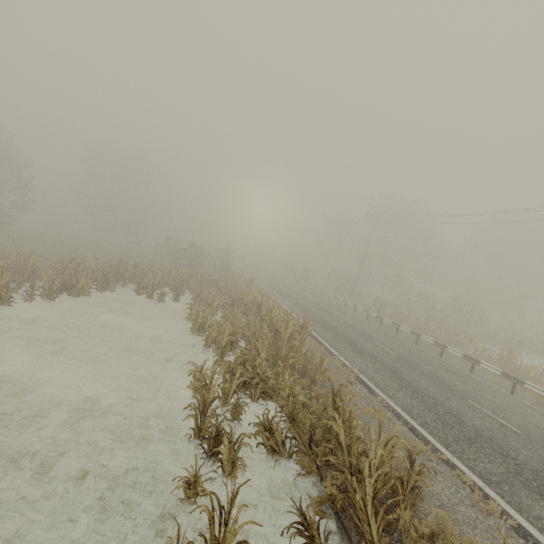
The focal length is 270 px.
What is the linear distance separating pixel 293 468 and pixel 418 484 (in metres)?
2.73

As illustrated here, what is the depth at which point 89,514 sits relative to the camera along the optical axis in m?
4.78

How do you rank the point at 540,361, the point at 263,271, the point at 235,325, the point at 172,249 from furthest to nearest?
the point at 263,271, the point at 172,249, the point at 540,361, the point at 235,325

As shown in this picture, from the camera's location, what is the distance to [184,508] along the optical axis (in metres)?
4.81

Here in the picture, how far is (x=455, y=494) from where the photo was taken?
231 inches

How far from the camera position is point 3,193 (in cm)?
3116

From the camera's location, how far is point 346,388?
962cm

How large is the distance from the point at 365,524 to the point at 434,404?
650 cm

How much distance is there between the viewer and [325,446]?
6352 millimetres

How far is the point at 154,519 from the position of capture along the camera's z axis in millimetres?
4906

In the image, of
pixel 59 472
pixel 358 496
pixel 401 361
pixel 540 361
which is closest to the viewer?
pixel 358 496

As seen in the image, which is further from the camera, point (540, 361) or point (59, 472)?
point (540, 361)

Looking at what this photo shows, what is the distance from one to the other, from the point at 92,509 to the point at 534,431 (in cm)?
1243

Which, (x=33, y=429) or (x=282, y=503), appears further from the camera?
(x=33, y=429)

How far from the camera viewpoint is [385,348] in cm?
1523

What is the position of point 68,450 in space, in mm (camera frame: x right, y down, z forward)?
(-4482, 3920, 5988)

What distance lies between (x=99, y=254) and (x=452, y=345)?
34025 mm

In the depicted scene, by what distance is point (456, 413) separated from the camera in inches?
356

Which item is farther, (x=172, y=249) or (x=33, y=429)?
(x=172, y=249)

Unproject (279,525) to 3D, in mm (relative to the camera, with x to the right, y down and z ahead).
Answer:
(139, 4879, 5230)
